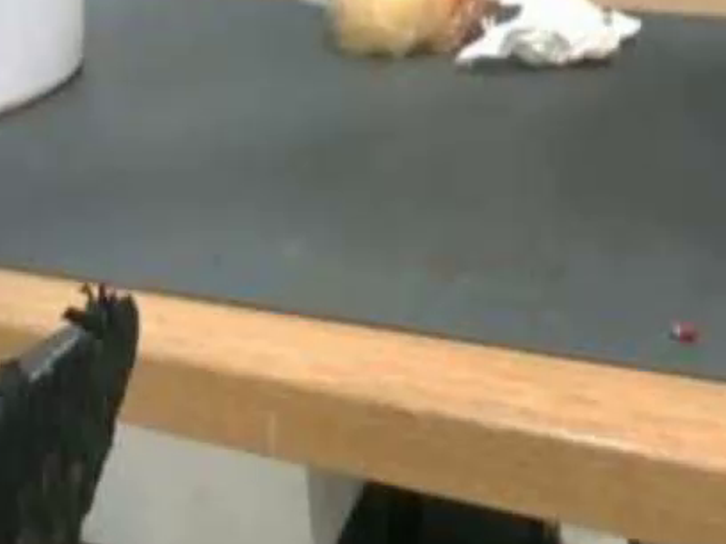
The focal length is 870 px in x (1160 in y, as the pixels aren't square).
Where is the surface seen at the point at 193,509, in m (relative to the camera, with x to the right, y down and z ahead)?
(-0.251, 0.262, 1.286)

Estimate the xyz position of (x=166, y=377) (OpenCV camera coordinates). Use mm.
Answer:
(-64, 25, 284)

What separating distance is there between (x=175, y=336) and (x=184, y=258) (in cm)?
4.5

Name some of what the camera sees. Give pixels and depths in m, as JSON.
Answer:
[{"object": "tiny red scrap", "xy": [684, 333], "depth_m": 0.266}, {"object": "crumpled tissue", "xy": [543, 15], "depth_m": 0.495}, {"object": "mat", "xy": [374, 166], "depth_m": 0.391}]

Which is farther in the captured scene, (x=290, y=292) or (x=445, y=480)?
(x=290, y=292)

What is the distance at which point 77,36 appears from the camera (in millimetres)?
504

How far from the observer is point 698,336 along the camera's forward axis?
26.4 cm

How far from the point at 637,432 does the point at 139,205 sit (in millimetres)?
228

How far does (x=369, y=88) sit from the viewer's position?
48.2 centimetres

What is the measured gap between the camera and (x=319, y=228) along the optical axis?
1.116ft

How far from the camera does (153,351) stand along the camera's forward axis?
285mm

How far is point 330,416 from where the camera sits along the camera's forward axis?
262 millimetres

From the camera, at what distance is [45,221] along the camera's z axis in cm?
36.6

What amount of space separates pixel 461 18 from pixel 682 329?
0.942 feet

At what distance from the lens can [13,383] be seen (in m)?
0.10

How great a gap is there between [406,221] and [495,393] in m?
0.10

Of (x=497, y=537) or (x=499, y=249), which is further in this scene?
(x=497, y=537)

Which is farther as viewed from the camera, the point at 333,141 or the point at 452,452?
the point at 333,141
